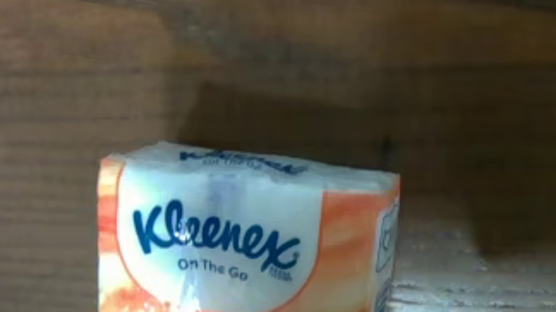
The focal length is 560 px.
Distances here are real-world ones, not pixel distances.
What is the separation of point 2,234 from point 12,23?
0.166 feet

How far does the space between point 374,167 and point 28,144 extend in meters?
0.083

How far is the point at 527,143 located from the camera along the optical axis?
0.346 feet

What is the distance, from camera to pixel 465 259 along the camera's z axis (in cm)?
11.2

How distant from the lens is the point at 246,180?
95 millimetres

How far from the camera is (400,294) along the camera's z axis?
0.118 metres

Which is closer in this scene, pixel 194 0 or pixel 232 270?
pixel 232 270

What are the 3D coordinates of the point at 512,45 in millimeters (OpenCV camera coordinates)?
(46, -22, 104)

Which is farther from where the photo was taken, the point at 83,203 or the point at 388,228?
the point at 83,203

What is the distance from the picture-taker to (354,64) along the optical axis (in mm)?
115

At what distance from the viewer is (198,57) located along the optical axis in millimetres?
127

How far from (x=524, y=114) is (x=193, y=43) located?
0.071m

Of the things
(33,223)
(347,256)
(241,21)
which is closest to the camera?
(347,256)

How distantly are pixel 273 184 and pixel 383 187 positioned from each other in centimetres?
2.0

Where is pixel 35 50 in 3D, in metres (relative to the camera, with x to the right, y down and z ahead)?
(-0.054, -0.023, 0.140)

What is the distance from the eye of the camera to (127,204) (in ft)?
0.334

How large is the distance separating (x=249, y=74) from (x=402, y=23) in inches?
1.34

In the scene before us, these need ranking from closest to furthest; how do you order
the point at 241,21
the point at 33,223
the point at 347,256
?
the point at 347,256
the point at 241,21
the point at 33,223

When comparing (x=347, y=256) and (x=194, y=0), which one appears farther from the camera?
(x=194, y=0)

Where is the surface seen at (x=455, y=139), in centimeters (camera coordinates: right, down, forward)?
(3.6, -0.3, 11.0)

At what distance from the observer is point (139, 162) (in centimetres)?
10.4

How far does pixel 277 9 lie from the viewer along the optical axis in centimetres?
12.0
